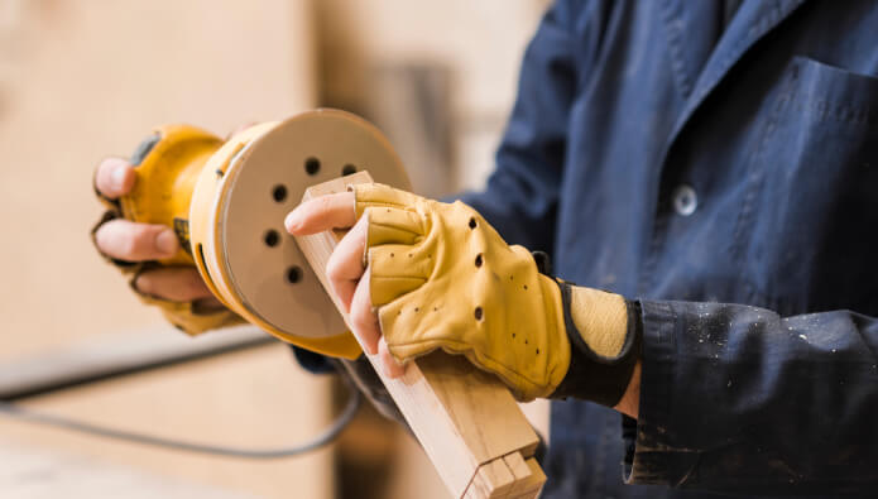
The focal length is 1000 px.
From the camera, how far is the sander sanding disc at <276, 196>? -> Approximately 21.7 inches.
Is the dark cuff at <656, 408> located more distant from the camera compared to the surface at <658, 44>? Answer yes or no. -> No.
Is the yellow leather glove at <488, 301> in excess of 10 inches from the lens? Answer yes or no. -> Yes.
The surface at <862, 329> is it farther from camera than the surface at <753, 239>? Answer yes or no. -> No.
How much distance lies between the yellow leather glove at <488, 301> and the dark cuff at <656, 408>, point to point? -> Approximately 4.7 inches.
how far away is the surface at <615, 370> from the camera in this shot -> Approximately 20.5 inches.
